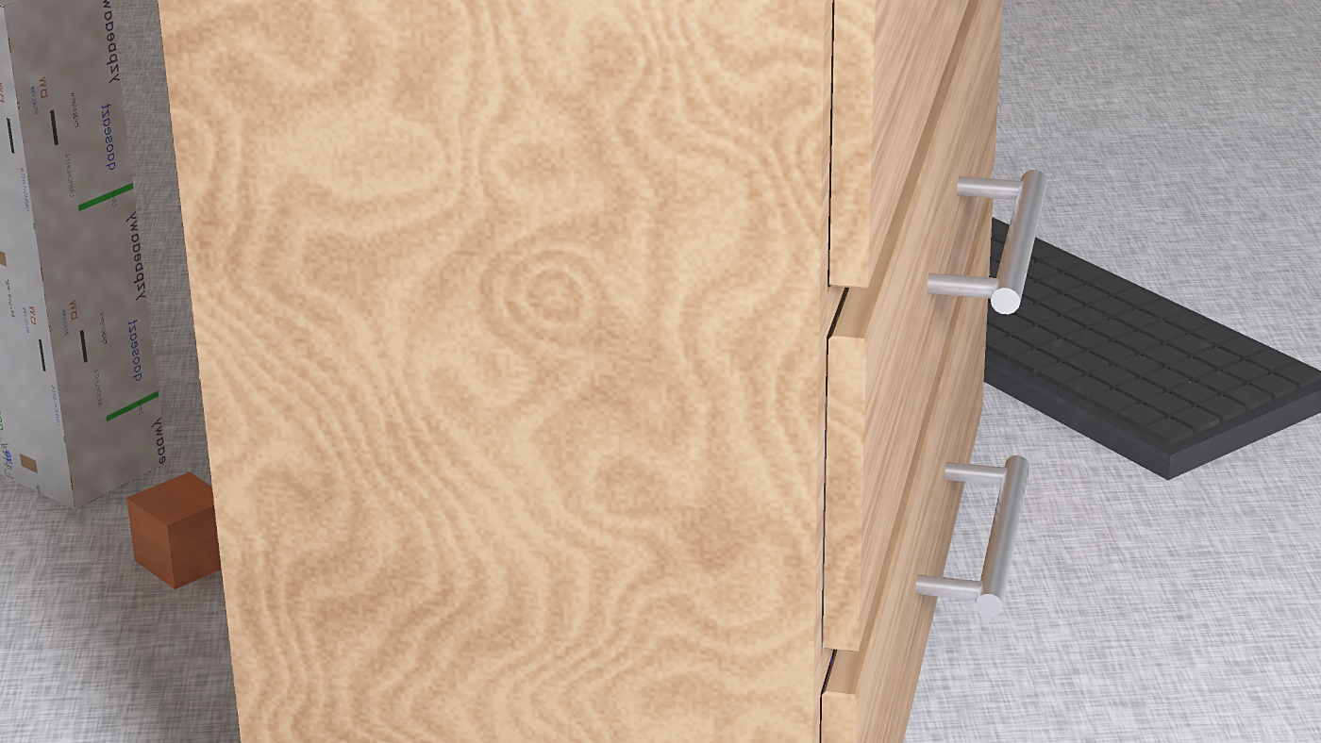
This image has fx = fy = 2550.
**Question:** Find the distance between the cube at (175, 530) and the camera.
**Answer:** About 1158 mm.

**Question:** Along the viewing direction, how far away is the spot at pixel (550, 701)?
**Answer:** Its depth is about 860 mm.

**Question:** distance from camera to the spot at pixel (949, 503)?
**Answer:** Roughly 1140 mm.

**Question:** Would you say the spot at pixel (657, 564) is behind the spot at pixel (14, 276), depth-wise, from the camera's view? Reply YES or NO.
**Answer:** NO

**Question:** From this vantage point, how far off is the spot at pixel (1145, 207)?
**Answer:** Looks like 1531 mm.

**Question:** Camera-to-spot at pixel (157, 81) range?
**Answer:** Roughly 1740 mm.

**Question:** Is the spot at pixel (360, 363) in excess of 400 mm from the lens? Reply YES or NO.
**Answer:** YES

